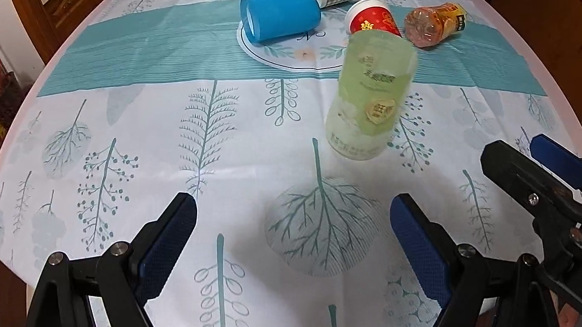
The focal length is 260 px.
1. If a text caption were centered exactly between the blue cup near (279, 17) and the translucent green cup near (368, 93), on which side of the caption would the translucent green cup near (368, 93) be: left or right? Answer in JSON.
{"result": "right"}
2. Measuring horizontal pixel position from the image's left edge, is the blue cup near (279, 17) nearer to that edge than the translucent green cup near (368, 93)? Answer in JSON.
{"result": "yes"}
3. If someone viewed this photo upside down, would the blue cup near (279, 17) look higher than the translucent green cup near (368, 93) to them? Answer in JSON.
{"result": "no"}
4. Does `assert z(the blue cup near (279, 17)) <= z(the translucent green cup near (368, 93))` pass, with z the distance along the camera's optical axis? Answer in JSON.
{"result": "no"}
